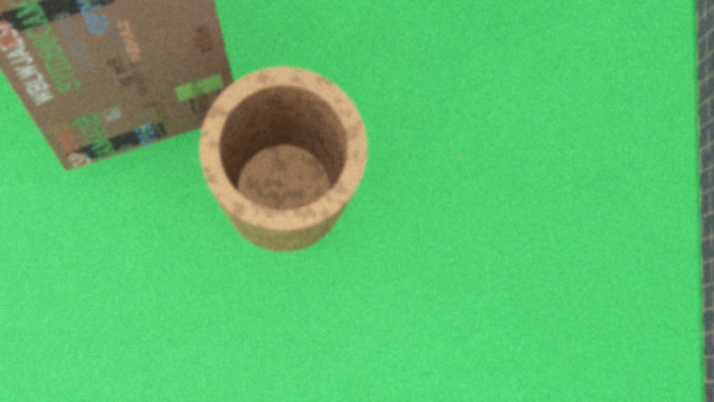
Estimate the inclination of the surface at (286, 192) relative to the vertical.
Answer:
90 degrees
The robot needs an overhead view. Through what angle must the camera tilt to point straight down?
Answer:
11 degrees
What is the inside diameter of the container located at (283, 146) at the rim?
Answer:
3 centimeters
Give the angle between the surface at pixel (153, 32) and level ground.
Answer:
78 degrees
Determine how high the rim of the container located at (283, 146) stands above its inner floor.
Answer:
6 centimeters
